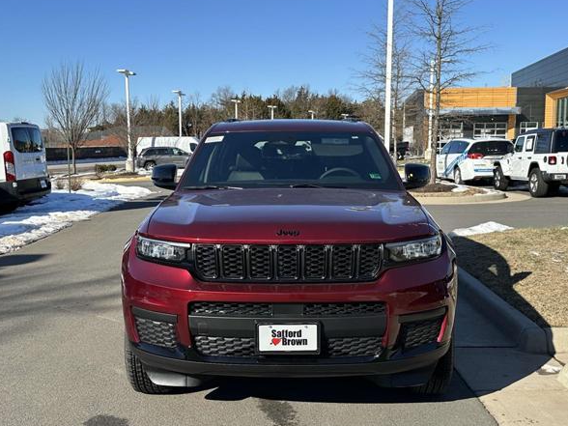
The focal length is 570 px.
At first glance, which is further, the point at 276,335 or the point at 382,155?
the point at 382,155

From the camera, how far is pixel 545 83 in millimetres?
72350

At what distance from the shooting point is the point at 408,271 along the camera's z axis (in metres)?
3.09

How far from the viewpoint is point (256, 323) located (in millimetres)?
2956

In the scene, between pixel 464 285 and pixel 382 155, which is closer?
pixel 382 155

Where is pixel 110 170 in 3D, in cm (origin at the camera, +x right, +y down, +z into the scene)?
(-1029, -252, 3417)

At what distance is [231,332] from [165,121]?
249ft

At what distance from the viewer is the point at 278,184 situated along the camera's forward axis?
4.31 m

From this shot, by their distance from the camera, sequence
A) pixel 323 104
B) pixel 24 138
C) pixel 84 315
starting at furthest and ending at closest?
1. pixel 323 104
2. pixel 24 138
3. pixel 84 315

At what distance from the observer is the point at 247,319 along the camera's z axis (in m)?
2.96

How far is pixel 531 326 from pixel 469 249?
3062mm

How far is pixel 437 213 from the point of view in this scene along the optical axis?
12.9 metres

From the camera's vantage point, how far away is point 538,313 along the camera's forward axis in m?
4.89

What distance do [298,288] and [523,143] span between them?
1587cm

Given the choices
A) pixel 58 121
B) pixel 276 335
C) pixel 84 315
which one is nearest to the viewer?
pixel 276 335

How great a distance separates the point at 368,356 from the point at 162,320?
1.11 m

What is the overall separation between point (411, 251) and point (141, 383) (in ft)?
6.18

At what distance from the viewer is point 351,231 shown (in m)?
3.08

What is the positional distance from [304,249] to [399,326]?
0.65 metres

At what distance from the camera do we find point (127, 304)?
323 cm

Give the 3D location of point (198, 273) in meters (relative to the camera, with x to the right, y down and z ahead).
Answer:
(-0.46, 0.33, 3.07)

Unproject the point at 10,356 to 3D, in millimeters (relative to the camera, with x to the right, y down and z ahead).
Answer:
(-2116, 1112, 4443)

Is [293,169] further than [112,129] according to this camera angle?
No
